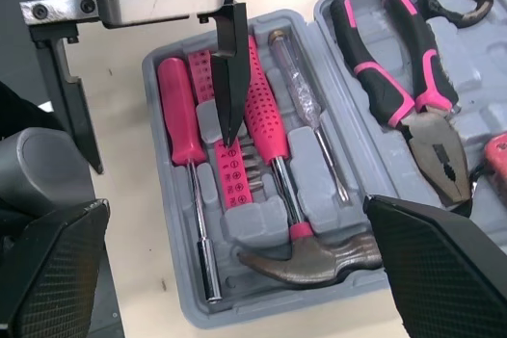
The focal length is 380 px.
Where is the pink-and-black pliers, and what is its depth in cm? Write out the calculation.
Pixel: (417, 115)
Endpoints: (372, 114), (447, 76)
Span in pixels = √((447 − 372)² + (114 − 76)²) = 84 px
Actual span ≈ 5.0 cm
Depth = focal length × actual span / span in pixels = 380 × 5.0 / 84 = 22.6 cm
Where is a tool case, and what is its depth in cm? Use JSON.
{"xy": [375, 163], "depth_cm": 21.4}
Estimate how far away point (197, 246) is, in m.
0.22
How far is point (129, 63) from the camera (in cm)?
31.1
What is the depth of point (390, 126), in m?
0.23
